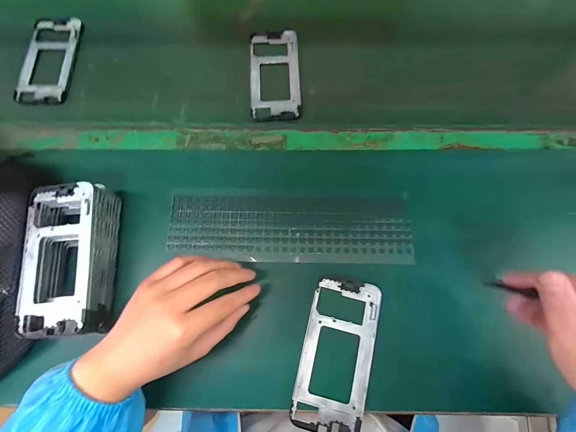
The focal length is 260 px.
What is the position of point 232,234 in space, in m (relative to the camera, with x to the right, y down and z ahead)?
(-0.070, 0.023, 0.334)

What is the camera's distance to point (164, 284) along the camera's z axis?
0.228m

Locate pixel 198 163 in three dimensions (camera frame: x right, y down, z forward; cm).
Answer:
(-12.2, -7.2, 35.8)

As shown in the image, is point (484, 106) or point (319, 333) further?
point (484, 106)

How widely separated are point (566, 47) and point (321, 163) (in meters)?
0.502

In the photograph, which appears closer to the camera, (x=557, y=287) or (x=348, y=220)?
(x=557, y=287)

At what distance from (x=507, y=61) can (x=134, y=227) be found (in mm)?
615

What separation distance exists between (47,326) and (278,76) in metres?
0.426

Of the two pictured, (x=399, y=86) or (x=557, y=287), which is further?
(x=399, y=86)

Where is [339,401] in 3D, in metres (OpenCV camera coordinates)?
(0.055, 0.198, 0.280)

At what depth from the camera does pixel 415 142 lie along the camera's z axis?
36.5 cm

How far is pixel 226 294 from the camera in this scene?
246mm

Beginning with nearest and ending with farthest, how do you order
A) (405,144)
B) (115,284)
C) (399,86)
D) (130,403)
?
(130,403)
(115,284)
(405,144)
(399,86)

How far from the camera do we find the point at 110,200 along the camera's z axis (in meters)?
0.318

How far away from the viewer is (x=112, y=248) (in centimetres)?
31.3

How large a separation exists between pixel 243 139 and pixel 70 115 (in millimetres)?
255

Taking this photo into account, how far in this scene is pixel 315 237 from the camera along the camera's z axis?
13.07 inches

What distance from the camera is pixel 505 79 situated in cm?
41.3

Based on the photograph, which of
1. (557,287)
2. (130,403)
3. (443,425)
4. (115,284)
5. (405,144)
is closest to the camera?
(557,287)

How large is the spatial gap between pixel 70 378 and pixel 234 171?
0.262m

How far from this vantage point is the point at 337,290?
310mm

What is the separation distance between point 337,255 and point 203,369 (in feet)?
0.654

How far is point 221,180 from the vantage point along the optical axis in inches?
13.91
